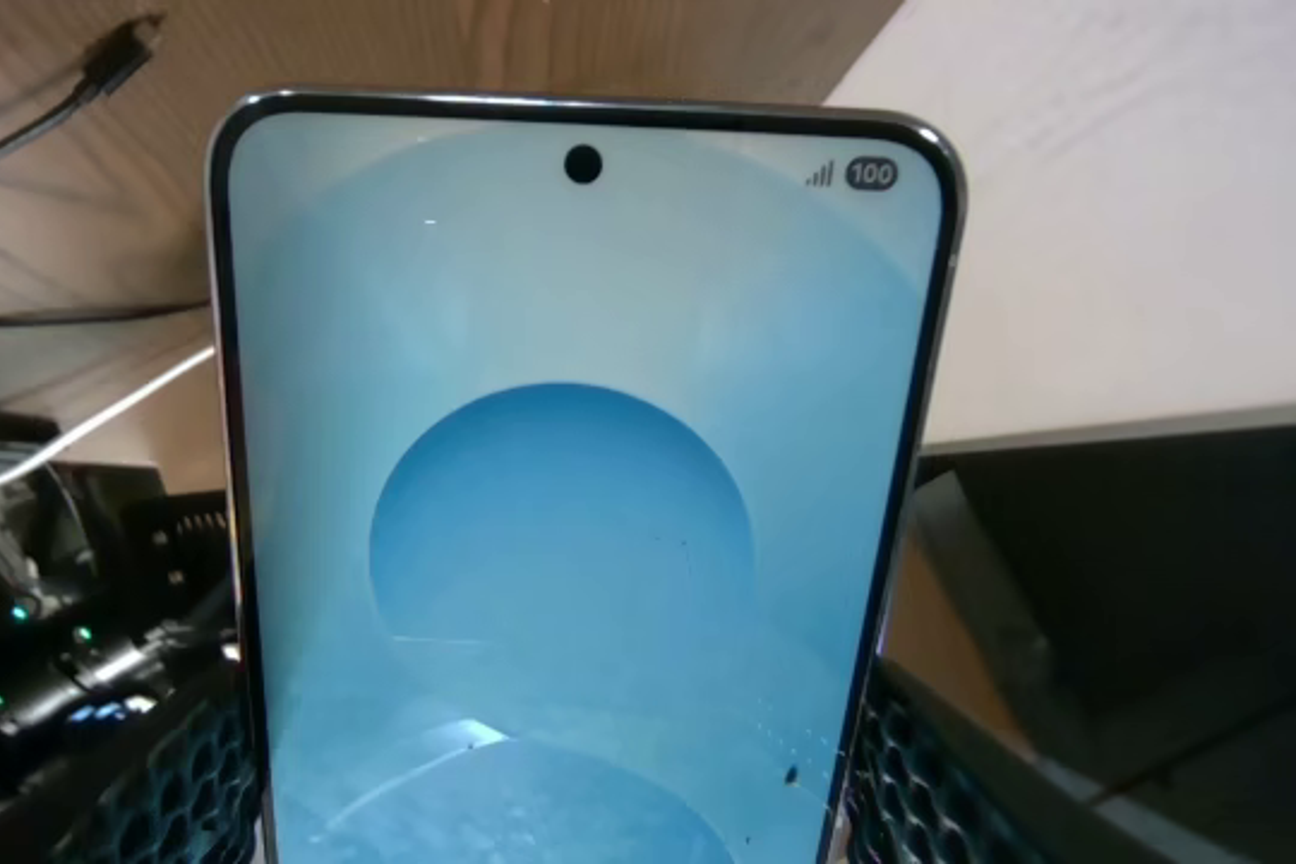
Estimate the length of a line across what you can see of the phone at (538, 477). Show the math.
Physical size ≈ 7.7 cm
Opposite edges: (231, 477), (908, 477)
Size in pixels = 908 − 231 = 677 px
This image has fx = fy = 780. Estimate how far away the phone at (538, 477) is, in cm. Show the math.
Distance from the camera = focal length × physical size / size in pixels = 780 × 7.7 / 677 = 8.9 cm
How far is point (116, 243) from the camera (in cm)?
40.9
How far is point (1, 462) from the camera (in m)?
0.570
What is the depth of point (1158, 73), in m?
0.441
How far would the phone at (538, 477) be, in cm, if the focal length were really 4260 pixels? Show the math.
Distance from the camera = focal length × physical size / size in pixels = 4260 × 7.7 / 677 = 48.5 cm
